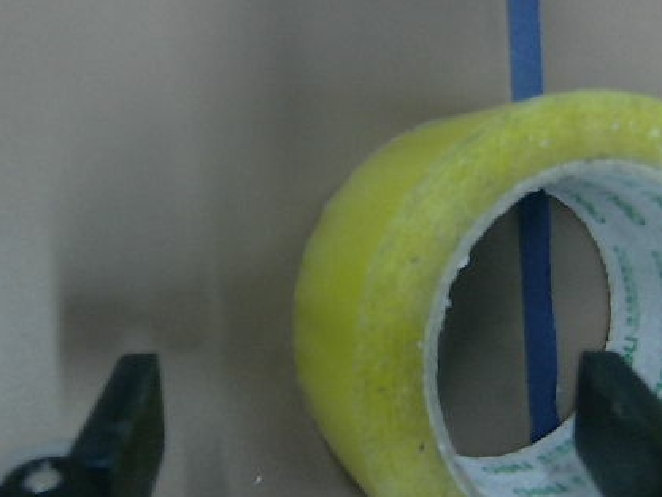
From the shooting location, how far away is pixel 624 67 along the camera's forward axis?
0.701 ft

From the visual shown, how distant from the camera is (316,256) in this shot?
0.178 metres

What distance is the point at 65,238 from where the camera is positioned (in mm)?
172

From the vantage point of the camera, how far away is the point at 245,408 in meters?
0.187

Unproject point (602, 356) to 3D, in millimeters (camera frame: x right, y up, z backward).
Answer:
(53, -21, -147)

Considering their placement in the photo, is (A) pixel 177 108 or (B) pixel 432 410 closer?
(B) pixel 432 410

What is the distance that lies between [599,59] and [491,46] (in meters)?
0.034

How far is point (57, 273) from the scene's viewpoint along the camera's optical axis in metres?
0.172

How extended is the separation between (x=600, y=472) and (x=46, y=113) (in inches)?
5.54

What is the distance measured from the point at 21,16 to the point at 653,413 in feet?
0.502

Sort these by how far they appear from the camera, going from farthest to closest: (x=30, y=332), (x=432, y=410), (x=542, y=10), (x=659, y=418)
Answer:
(x=542, y=10) → (x=30, y=332) → (x=432, y=410) → (x=659, y=418)

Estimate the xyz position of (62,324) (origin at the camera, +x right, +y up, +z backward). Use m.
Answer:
(-0.063, -0.018, -0.174)

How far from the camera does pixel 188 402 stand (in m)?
0.183

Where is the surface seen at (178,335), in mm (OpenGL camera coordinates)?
(-37, -21, -181)

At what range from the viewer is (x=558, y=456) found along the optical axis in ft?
0.656

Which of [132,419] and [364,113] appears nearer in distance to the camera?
[132,419]

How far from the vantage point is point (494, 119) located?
0.152 m

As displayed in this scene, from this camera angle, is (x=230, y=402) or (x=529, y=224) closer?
(x=230, y=402)

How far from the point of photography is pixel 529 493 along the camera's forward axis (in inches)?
7.17

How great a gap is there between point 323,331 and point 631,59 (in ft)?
0.411

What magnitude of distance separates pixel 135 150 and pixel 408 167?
6.6 cm

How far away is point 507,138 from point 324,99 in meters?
0.055

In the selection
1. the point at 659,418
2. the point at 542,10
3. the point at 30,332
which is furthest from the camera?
the point at 542,10
